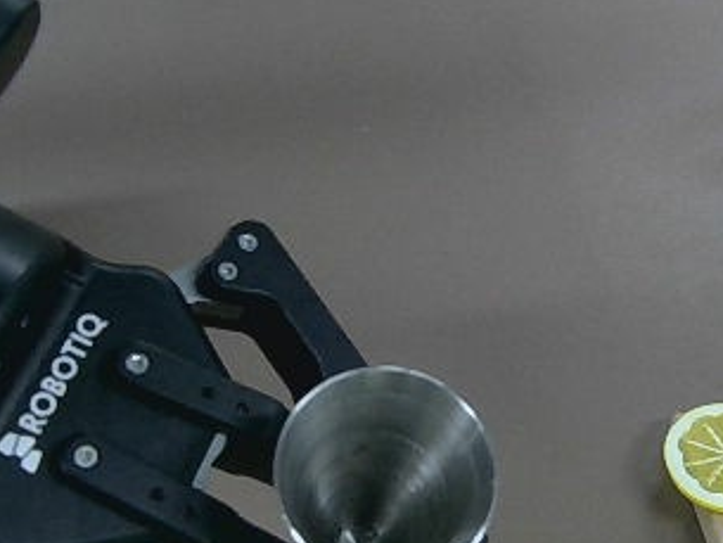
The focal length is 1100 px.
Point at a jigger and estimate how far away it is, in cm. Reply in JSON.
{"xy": [382, 456], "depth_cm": 26.1}
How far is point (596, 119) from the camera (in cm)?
69.0
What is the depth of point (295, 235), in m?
0.625
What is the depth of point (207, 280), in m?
0.285
